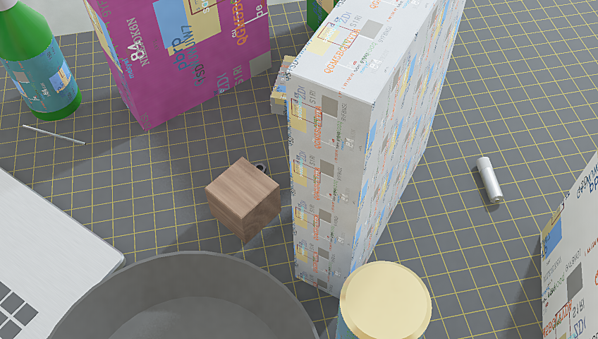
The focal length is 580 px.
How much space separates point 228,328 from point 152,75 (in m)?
0.27

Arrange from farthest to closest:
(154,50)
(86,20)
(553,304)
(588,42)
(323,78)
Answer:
1. (86,20)
2. (588,42)
3. (154,50)
4. (553,304)
5. (323,78)

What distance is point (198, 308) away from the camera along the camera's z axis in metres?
0.54

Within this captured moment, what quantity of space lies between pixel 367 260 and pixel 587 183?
0.21 m

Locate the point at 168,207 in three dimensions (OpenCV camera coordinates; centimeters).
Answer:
(-13.6, 4.0, 60.3)

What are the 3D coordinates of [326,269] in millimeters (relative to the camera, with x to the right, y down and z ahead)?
(24, 87, 506)

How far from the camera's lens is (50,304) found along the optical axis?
20.92 inches

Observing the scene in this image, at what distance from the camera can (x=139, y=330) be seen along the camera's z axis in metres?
0.53

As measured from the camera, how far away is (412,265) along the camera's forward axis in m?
0.56

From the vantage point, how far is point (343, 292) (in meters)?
0.42

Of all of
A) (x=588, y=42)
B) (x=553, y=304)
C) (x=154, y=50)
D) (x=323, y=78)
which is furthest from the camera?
(x=588, y=42)

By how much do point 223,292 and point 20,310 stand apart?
0.608 feet

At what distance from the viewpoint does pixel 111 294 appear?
51.4cm

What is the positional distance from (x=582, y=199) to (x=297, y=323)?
0.850 feet

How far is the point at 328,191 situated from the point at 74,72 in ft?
1.49

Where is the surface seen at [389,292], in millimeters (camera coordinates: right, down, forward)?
(65, 89, 416)

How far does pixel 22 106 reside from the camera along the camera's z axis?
0.69m

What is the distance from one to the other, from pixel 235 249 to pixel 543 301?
29.4cm

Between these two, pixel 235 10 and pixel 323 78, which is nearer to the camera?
pixel 323 78

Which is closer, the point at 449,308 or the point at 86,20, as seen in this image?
the point at 449,308

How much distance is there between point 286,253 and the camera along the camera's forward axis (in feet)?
1.87

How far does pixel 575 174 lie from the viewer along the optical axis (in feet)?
2.03

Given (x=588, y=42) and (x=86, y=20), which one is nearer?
(x=588, y=42)
